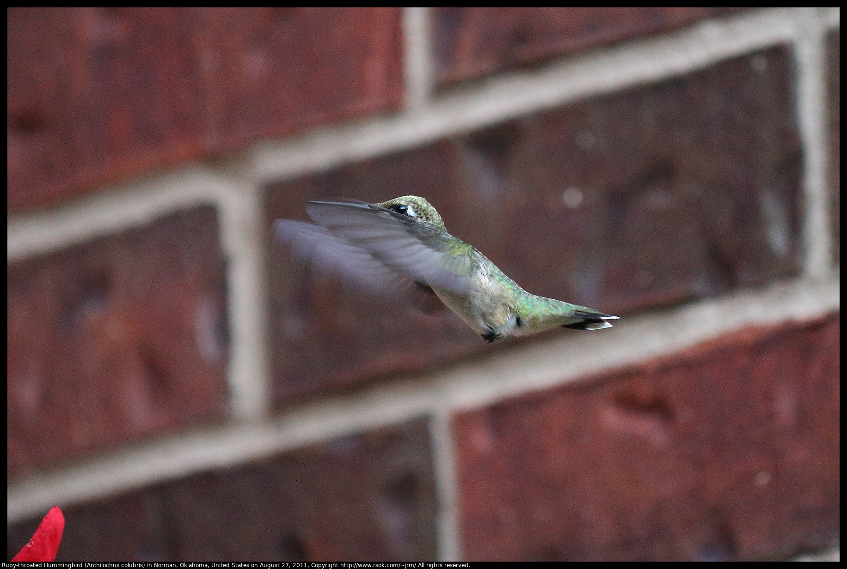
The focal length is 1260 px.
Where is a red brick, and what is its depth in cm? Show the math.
Pixel: (596, 251)
Edge pixels: (274, 314), (795, 141)
Size in pixels = √((795 − 274)² + (314 − 141)²) = 549 px
True size ≈ 19.2 cm
Depth = focal length × true size ÷ size in pixels = 1260 × 19.2 ÷ 549 = 44.1 cm
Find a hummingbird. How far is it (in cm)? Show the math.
Pixel: (423, 264)
Edge pixels: (276, 221), (609, 325)
Size in pixels = √((609 − 276)² + (325 − 221)²) = 349 px
True size ≈ 9.6 cm
Depth = focal length × true size ÷ size in pixels = 1260 × 9.6 ÷ 349 = 34.7 cm
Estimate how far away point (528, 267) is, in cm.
44.5
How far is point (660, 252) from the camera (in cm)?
43.8
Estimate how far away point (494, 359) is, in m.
0.449
